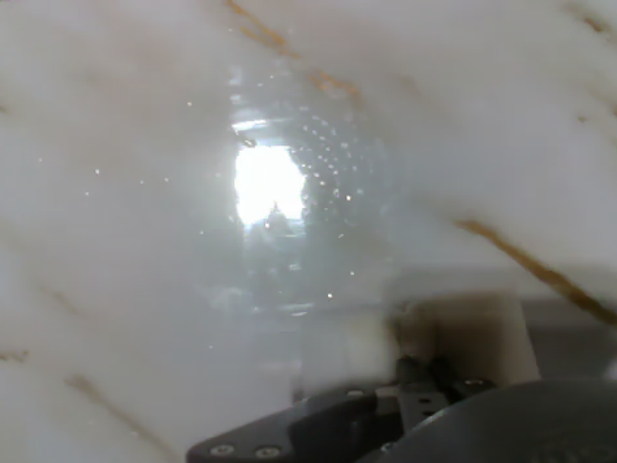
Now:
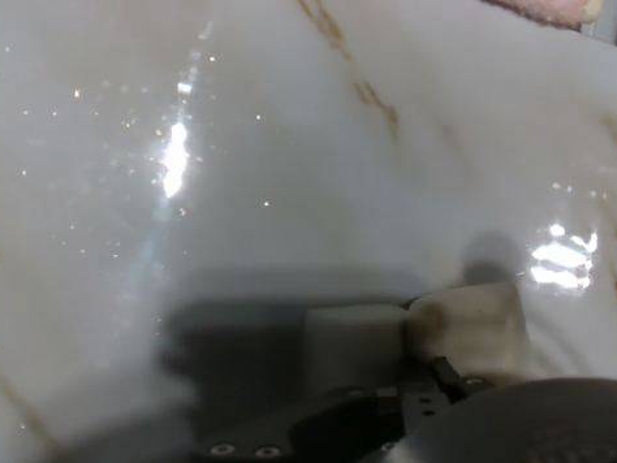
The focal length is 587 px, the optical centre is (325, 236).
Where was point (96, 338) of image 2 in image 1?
[167, 352]
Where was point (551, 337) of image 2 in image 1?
[574, 233]
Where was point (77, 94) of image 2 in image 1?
[91, 168]
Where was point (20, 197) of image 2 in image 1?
[77, 261]
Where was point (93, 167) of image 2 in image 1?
[120, 220]
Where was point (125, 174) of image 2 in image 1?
[146, 217]
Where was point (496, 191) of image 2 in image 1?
[470, 117]
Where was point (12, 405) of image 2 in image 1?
[122, 420]
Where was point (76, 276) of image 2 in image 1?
[136, 308]
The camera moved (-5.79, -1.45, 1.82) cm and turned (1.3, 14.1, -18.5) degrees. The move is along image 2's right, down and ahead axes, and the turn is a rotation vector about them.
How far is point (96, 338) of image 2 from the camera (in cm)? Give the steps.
In image 1: (167, 352)
Lens distortion: small
Without the rotation = (167, 352) rotated by (-1.3, -14.1, 18.5) degrees = (-37, 292)
Shift in x = -37 - 96 = -133 px
Pixels from centre = -37 - 325 = -362 px
Depth = (focal length × move right - pixels from centre × move ahead) / shift = (587 × (-5.79) - (-362) × 1.82) / (-133) = (-3398.73 - (-658.84)) / (-133) = -2739.89 / (-133) = 20.6 cm
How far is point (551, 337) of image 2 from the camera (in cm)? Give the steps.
In image 1: (574, 233)
Lens distortion: small
Without the rotation = (574, 233) rotated by (-1.3, -14.1, 18.5) degrees = (406, 298)
Shift in x = 406 - 551 = -145 px
Pixels from centre = 406 - 325 = 81 px
Depth = (focal length × move right - pixels from centre × move ahead) / shift = (587 × (-5.79) - 81 × 1.82) / (-145) = (-3398.73 - 147.42) / (-145) = -3546.15 / (-145) = 24.5 cm
